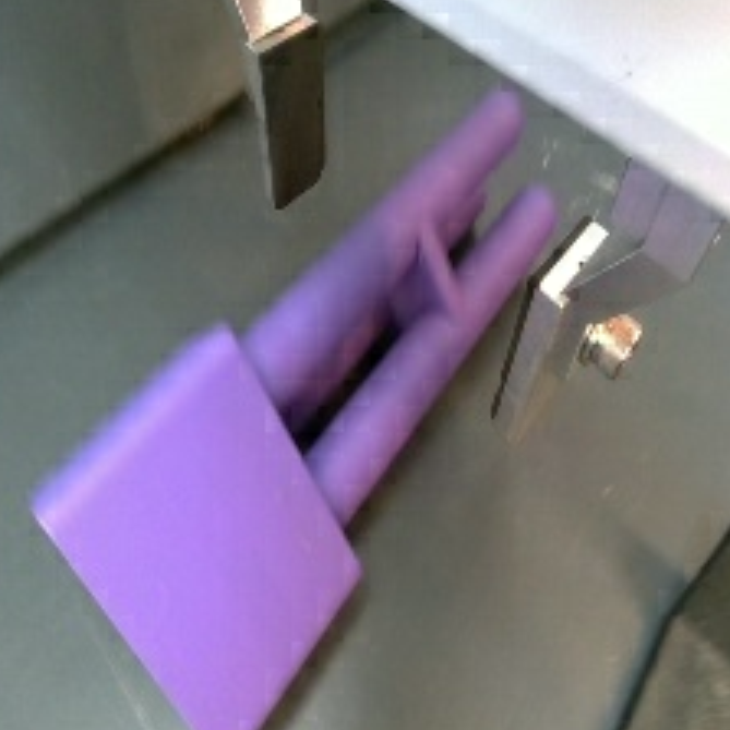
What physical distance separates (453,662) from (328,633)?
0.103 ft

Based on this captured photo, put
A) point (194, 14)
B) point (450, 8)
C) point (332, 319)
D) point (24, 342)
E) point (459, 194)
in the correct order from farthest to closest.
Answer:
point (194, 14), point (24, 342), point (459, 194), point (332, 319), point (450, 8)

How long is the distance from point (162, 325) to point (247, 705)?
0.339ft

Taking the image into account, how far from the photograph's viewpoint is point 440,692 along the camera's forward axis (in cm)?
12.2

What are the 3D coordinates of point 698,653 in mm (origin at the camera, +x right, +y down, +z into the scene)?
(79, 51, 120)

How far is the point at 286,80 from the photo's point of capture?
4.60 inches

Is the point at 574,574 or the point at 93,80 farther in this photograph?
the point at 93,80

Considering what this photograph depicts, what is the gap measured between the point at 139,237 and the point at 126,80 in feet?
0.148

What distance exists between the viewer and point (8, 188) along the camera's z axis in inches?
6.79

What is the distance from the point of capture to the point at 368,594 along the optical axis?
5.19 inches

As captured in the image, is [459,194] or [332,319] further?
[459,194]

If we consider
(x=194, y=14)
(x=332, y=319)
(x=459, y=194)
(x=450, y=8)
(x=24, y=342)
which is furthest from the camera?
(x=194, y=14)

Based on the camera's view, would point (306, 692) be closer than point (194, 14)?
Yes

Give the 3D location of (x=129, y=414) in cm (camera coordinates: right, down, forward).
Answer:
(-4.2, 0.7, 9.1)

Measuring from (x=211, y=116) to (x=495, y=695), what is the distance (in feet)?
0.621

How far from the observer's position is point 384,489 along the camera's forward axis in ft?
0.476

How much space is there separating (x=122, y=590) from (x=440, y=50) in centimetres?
22.7

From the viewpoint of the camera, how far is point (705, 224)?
8.4cm

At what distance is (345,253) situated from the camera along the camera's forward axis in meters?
0.125

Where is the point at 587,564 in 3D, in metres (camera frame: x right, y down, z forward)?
(0.060, 0.040, 0.136)

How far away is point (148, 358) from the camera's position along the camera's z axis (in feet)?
0.537

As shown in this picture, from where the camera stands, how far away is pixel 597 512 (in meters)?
0.143

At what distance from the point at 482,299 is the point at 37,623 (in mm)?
134
